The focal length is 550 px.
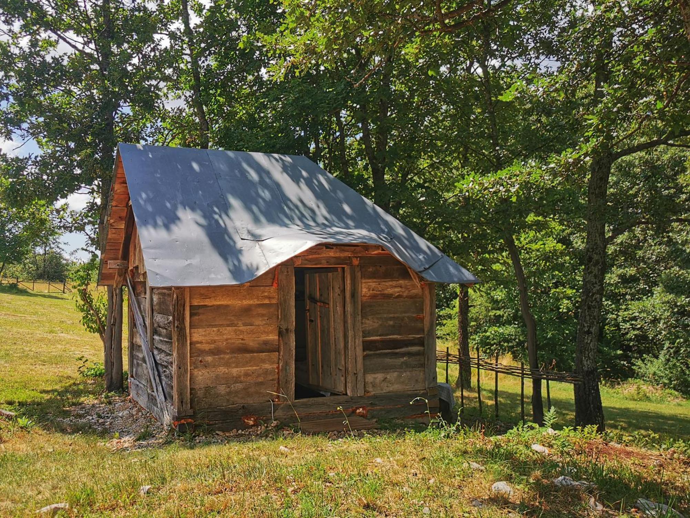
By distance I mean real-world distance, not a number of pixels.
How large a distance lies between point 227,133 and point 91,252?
5125 millimetres

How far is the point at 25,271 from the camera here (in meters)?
59.7

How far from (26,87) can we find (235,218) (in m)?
8.72

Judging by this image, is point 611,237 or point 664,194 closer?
point 611,237

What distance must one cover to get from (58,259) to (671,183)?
5915cm

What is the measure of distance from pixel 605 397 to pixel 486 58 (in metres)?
12.4

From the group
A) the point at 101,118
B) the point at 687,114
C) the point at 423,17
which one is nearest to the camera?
the point at 423,17

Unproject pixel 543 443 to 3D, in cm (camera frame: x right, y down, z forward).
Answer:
(233, 215, 646)

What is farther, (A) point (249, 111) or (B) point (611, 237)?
(A) point (249, 111)

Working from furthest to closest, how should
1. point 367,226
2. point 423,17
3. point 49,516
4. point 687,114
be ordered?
point 367,226
point 687,114
point 423,17
point 49,516

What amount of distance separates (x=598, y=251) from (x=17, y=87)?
47.2 ft

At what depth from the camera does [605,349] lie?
888 inches

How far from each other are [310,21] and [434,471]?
5.42 m

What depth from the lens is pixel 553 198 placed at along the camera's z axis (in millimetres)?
12627

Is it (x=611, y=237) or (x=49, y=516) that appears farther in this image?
(x=611, y=237)

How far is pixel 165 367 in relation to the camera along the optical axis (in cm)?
931

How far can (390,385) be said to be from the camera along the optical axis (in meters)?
9.70

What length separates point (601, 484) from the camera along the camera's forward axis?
15.8 feet

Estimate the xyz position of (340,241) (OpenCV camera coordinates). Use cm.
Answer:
(-6, -26, 814)

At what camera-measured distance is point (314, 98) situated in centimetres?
1382

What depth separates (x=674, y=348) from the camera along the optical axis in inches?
792

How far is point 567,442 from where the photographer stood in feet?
21.1

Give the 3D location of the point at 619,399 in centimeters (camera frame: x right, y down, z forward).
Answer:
(946, 484, 1908)
